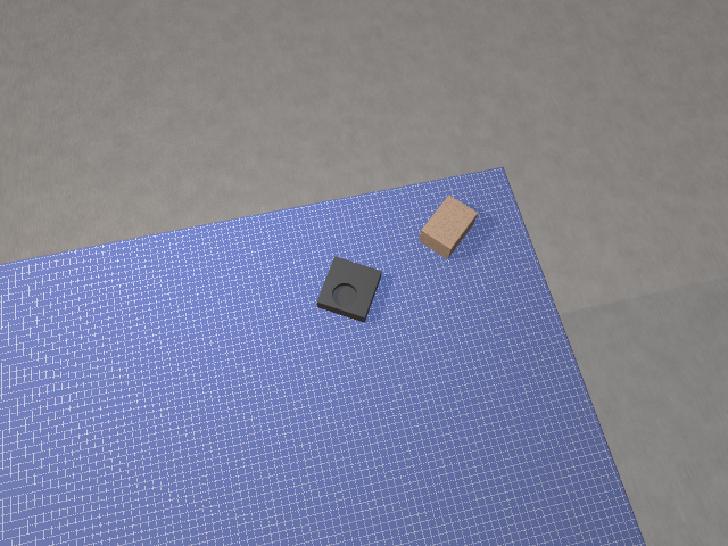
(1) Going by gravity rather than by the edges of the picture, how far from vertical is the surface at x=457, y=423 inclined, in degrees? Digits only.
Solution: 90
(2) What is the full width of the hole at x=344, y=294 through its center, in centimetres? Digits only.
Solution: 4
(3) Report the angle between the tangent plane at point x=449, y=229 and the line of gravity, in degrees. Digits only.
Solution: 90
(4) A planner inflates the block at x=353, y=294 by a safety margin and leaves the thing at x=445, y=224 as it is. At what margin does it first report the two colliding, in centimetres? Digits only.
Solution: 8
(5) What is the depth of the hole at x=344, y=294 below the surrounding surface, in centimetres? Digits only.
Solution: 1
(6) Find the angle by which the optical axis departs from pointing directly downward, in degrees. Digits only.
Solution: 24
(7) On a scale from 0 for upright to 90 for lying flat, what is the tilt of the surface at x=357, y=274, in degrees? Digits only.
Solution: 90
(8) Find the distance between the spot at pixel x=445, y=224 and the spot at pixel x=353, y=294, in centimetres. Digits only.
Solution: 17
